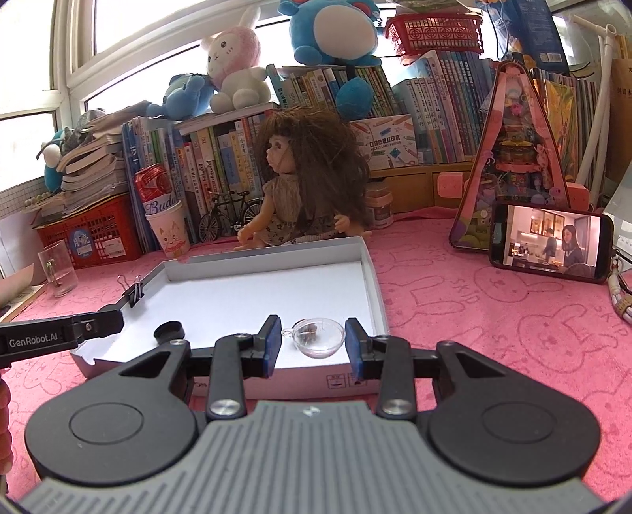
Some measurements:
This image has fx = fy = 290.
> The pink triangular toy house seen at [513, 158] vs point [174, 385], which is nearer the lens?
point [174, 385]
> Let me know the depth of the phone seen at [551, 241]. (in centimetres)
25.8 centimetres
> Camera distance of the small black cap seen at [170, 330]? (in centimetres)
27.6 centimetres
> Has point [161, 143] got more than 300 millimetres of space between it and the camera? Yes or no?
yes
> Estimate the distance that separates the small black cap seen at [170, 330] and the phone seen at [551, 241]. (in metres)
0.435 metres
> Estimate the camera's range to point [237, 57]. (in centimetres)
52.3 centimetres
